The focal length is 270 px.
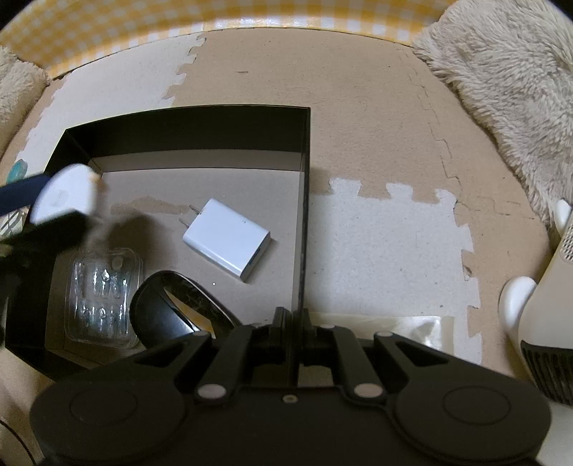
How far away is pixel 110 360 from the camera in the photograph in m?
0.150

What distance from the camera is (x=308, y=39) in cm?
27.6

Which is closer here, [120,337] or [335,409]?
[335,409]

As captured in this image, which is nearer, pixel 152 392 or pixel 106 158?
pixel 152 392

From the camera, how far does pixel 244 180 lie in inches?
7.80

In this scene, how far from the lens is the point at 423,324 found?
0.165 metres

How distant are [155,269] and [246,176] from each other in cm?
9.8

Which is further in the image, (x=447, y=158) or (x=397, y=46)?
(x=397, y=46)

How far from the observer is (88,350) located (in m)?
0.151

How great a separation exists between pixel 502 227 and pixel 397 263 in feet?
0.427

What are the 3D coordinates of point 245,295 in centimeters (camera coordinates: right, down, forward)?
(-3.1, 3.1, 17.2)

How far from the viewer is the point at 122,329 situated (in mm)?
156

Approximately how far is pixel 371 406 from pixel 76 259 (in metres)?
0.237

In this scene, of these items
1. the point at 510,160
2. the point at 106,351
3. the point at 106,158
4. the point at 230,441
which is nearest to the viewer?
the point at 230,441

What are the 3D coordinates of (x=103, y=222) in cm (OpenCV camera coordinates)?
(-16.2, -2.2, 18.5)

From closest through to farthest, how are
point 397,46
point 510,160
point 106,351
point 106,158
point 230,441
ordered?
point 230,441
point 106,351
point 106,158
point 510,160
point 397,46

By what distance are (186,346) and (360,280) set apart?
5.26 inches

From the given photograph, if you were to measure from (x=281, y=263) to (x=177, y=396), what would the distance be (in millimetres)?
134

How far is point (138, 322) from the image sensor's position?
0.454 ft

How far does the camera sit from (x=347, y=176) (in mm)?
205

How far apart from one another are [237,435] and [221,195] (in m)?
0.176

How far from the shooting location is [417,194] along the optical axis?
203 millimetres

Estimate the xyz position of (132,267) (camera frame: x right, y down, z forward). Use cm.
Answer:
(-11.8, 1.5, 17.1)
